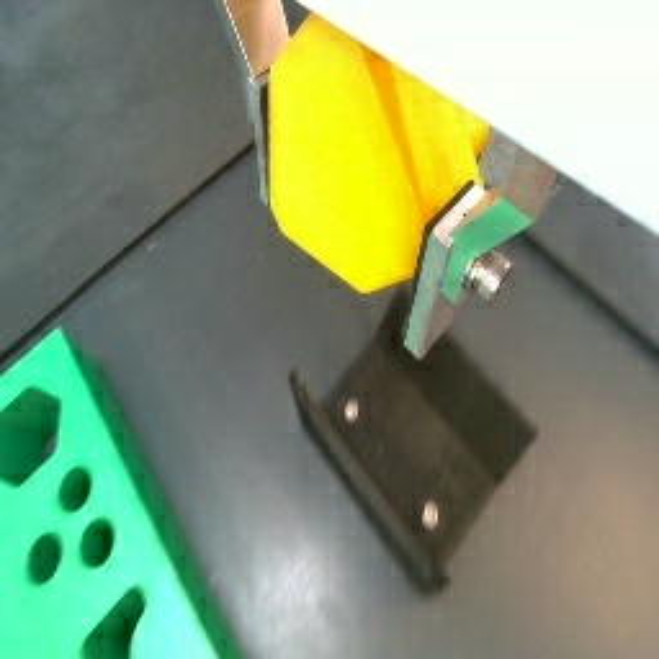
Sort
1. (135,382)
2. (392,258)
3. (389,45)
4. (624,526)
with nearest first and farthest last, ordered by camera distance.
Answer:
(389,45), (392,258), (624,526), (135,382)

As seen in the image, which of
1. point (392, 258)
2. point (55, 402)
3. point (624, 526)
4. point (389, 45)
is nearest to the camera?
point (389, 45)

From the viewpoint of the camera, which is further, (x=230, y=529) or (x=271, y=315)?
(x=271, y=315)

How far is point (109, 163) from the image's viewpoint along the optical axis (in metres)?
0.355

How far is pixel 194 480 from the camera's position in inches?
11.75

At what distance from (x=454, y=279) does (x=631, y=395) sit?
0.885ft

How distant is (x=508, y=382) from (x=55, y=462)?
0.321m

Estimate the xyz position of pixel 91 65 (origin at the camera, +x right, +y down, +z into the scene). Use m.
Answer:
(-0.196, -0.170, 0.339)

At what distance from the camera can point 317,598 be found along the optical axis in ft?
0.868

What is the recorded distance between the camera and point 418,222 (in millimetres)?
128

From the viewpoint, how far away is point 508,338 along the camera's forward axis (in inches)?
12.62

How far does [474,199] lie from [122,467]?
24.0 cm

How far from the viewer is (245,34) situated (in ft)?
0.453

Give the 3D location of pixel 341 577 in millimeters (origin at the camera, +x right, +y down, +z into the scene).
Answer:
(13, 123, 268)

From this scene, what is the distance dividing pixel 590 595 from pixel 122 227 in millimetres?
420

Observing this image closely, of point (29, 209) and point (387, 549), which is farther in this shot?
point (29, 209)

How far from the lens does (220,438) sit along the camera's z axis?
0.308 meters

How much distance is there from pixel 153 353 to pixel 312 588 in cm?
19.1

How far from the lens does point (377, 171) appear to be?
4.93 inches

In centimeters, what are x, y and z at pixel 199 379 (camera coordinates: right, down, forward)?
(-9.9, 2.9, 32.7)

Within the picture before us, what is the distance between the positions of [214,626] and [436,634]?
0.450 ft

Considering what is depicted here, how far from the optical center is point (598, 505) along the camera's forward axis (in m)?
0.272

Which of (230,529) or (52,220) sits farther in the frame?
(52,220)
